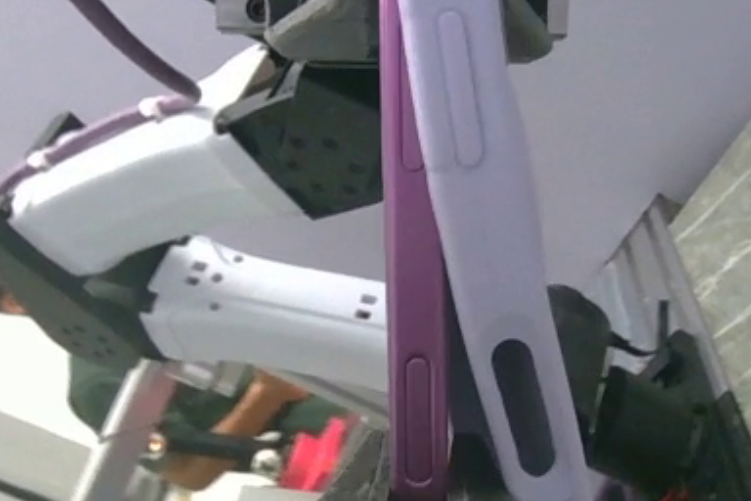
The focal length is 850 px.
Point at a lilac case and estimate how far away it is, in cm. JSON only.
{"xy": [525, 353], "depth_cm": 10.7}
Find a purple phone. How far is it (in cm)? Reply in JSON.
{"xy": [415, 300], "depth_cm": 10.6}
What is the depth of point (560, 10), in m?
0.189
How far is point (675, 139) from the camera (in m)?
0.710
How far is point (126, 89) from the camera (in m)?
0.684
